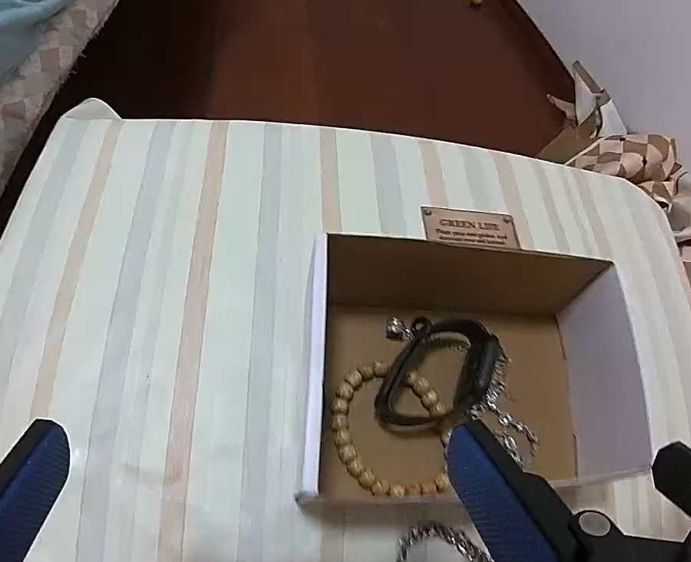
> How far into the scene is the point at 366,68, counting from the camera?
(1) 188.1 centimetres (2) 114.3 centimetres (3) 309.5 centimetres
(2)
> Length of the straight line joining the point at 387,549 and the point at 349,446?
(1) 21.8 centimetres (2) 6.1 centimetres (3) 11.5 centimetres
(2)
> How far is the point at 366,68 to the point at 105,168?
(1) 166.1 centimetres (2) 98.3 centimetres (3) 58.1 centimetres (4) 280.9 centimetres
(2)
